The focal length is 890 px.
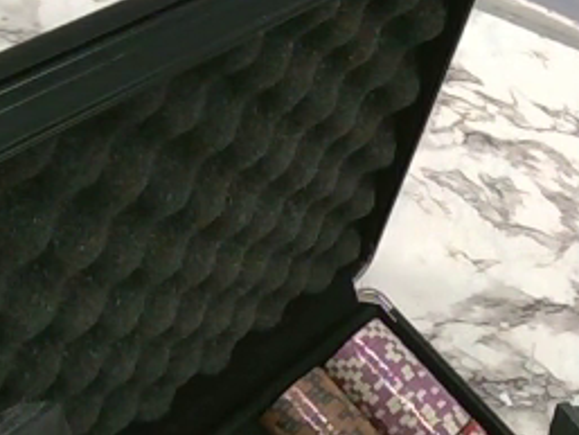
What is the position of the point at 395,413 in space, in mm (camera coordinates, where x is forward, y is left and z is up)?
(407, -50, -92)

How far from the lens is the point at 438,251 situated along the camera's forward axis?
1.714 ft

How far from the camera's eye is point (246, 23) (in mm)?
228

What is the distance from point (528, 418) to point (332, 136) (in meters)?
0.23

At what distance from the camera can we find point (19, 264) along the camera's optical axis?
0.24m

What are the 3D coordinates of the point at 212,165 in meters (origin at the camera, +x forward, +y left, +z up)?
(0.284, 0.024, 0.016)

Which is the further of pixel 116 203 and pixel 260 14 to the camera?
pixel 116 203

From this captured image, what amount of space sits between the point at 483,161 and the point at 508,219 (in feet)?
0.15

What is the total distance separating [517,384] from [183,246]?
10.37 inches

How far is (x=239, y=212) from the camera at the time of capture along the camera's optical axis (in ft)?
1.04

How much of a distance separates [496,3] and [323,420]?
399mm

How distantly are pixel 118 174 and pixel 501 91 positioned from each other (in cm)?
42.4

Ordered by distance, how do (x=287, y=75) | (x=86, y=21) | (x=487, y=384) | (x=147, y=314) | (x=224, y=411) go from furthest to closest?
(x=487, y=384), (x=224, y=411), (x=147, y=314), (x=287, y=75), (x=86, y=21)

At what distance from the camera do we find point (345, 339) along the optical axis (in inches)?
16.63

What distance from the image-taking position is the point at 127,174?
250mm

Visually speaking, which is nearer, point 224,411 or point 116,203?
point 116,203

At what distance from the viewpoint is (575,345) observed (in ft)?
1.70

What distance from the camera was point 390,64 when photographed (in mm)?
334

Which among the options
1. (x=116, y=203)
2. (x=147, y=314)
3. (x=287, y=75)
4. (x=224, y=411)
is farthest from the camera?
(x=224, y=411)

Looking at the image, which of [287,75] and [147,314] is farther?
[147,314]

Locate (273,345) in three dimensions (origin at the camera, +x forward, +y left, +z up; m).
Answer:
(0.408, 0.007, -0.060)

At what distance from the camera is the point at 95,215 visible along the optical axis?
0.819 ft

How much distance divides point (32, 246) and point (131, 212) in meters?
0.04
